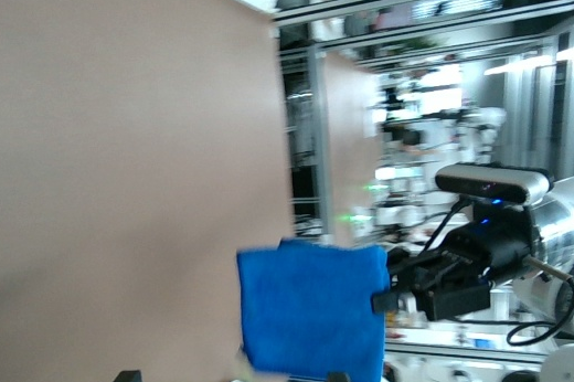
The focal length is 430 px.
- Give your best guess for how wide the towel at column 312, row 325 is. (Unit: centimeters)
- 14.6 cm
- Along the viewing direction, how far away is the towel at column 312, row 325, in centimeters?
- 44.3 cm
